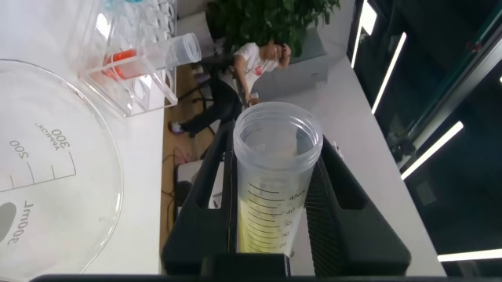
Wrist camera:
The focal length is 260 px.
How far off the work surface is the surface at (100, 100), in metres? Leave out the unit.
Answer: 0.000
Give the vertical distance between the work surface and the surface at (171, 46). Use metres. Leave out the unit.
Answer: 0.103
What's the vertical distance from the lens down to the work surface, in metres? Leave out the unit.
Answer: 0.205
